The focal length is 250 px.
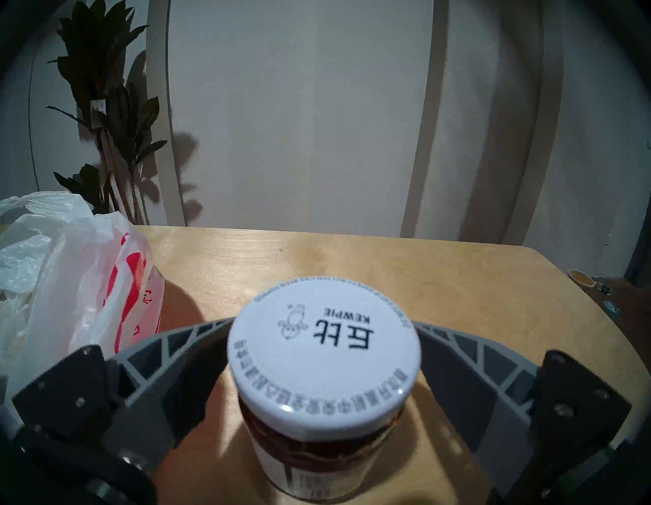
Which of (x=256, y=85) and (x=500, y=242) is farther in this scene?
(x=500, y=242)

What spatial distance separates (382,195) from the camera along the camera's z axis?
1242 mm

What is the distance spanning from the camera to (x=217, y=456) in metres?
0.108

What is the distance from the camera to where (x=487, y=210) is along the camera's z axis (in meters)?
1.459

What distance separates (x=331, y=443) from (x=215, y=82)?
5.052 feet

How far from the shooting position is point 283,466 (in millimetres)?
61

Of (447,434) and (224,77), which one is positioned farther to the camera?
(224,77)

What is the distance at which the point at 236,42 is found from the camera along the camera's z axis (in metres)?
1.067

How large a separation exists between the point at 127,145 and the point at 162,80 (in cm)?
40.4

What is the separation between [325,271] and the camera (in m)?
0.260

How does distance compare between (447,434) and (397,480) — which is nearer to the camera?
(397,480)

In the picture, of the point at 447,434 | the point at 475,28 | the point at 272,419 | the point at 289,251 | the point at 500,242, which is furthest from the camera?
the point at 500,242

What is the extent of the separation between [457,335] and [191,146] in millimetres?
1578

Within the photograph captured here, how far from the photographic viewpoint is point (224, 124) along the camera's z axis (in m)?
1.257

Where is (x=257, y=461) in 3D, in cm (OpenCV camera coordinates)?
(-3.2, 10.5, 10.9)

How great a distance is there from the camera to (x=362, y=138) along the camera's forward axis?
1.116 m

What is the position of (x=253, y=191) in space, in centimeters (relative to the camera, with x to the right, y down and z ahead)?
(-39.8, -35.0, 143.0)

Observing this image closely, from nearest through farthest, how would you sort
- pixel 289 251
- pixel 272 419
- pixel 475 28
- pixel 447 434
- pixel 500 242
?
pixel 272 419 → pixel 447 434 → pixel 289 251 → pixel 475 28 → pixel 500 242

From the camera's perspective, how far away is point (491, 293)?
23.9 centimetres

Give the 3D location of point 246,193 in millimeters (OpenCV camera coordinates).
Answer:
(-443, -344, 1433)

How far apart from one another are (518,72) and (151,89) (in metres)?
1.936

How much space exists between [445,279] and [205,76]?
1482mm

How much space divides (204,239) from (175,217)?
131.5 centimetres
